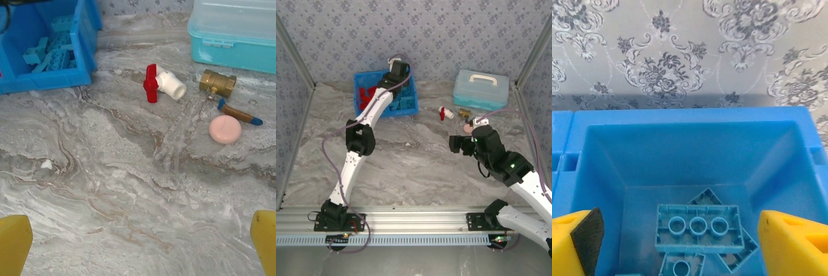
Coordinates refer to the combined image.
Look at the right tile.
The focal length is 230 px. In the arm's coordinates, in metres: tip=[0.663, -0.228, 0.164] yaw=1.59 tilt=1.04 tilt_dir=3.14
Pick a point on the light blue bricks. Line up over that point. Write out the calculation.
Light blue bricks: pixel (698, 227)
Where the gripper would land: (675, 252)
Offset right in the picture ≈ 0.018 m
Offset up in the picture ≈ 0.019 m
Picture right, in the arm's axes = (cos(yaw), sin(yaw)) = (cos(1.59), sin(1.59)) = (-0.019, 1.000)
Picture up, in the arm's axes = (-sin(yaw), cos(yaw)) = (-1.000, -0.019)
Move = offset right × picture right + offset up × picture up = 0.018 × (-0.019, 1.000) + 0.019 × (-1.000, -0.019) = (-0.019, 0.018) m
Goal = tip + move = (0.663, -0.228) + (-0.019, 0.018) = (0.644, -0.210) m
Distance to move = √((-0.019)² + 0.018²) = 0.026 m
Lined up to begin with (within 0.02 m)? 0.026 ≥ 0.02, so no
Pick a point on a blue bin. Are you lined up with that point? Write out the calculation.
Blue bin: pixel (690, 115)
Where the gripper would land: (675, 252)
Offset right in the picture ≈ 0.008 m
Offset up in the picture ≈ 0.070 m
Picture right, in the arm's axes = (cos(yaw), sin(yaw)) = (cos(1.59), sin(1.59)) = (-0.019, 1.000)
Picture up, in the arm's axes = (-sin(yaw), cos(yaw)) = (-1.000, -0.019)
Move = offset right × picture right + offset up × picture up = 0.008 × (-0.019, 1.000) + 0.070 × (-1.000, -0.019) = (-0.070, 0.007) m
Goal = tip + move = (0.663, -0.228) + (-0.070, 0.007) = (0.593, -0.221) m
Distance to move = √((-0.070)² + 0.007²) = 0.070 m
Lined up (within 0.02 m)? 0.070 ≥ 0.02, so no
